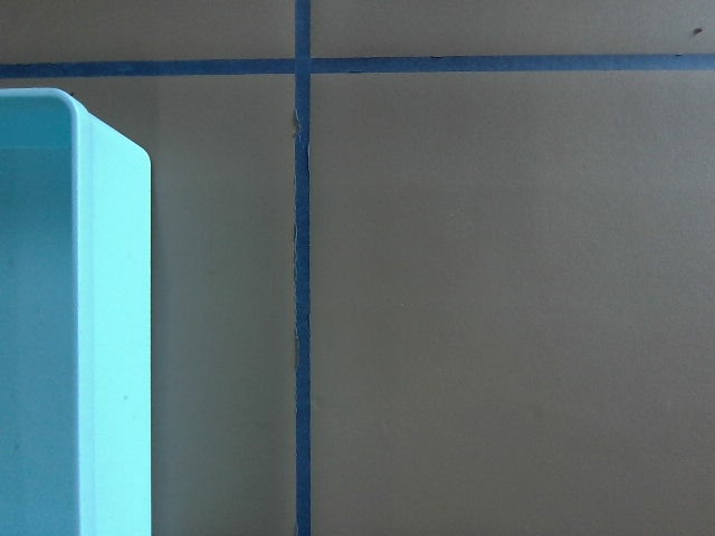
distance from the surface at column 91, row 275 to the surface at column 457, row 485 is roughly 27.0 cm
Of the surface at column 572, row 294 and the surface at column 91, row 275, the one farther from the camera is the surface at column 572, row 294.
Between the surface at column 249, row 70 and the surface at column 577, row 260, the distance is 25.8 cm.
